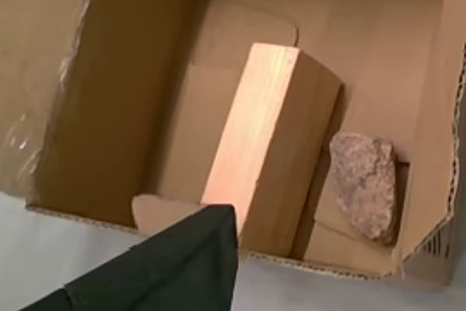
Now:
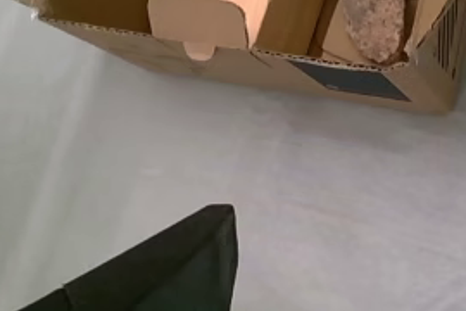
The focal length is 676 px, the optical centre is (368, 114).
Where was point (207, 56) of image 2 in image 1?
hidden
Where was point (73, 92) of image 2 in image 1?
[65, 257]
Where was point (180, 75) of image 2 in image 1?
hidden
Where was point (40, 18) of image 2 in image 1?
[27, 207]
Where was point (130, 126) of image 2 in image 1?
hidden
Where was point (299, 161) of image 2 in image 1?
out of view
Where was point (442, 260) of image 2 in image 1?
out of view
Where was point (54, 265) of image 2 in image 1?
out of view
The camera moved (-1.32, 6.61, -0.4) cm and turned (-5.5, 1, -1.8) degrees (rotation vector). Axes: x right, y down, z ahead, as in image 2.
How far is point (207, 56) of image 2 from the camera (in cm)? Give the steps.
In image 1: hidden, so can't triangulate
Depth by eye ~ 35.0 cm
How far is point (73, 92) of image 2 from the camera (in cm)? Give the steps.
In image 1: (65, 257)
Lens distortion: small
With the camera's turn undone = (65, 257) rotated by (5.5, -1, 1.8) degrees = (52, 182)
Parallax in y = 182 - 92 = 90 px
Pixels from centre = 182 - 114 = 68 px
Depth = (focal length * move down - pixels from centre * move ahead) / parallax = (676 * 6.61 - 68 * (-0.4)) / 90 = (4468.36 - (-27.2)) / 90 = 4495.56 / 90 = 50.0 cm
